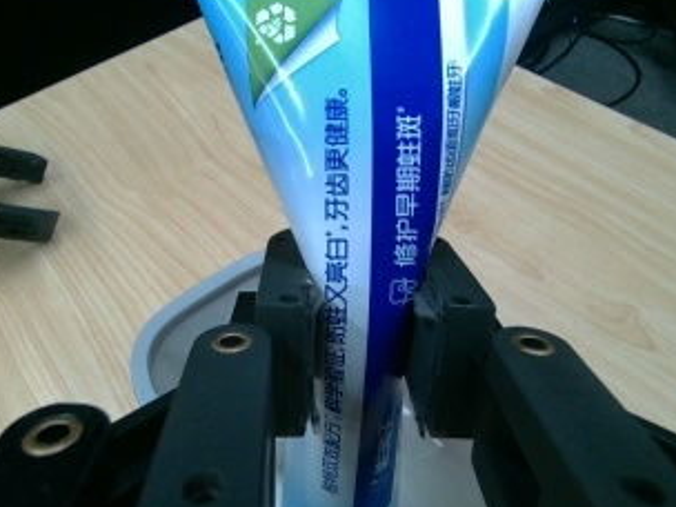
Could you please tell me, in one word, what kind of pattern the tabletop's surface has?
Woodgrain

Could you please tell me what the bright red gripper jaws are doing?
The gripper jaws are actually black rather than red, and they are pinching a packaged item between them.

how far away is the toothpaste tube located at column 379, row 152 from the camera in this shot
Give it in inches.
I'd estimate 2.8 inches.

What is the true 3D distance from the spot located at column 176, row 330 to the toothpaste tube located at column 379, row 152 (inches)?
Approximately 4.8 inches.

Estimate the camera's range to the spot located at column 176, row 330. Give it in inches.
The spot located at column 176, row 330 sits about 6.5 inches away.

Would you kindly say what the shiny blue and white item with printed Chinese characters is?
It is a tube of toothpaste.

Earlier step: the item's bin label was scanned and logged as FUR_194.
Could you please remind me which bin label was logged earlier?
It was FUR_194.

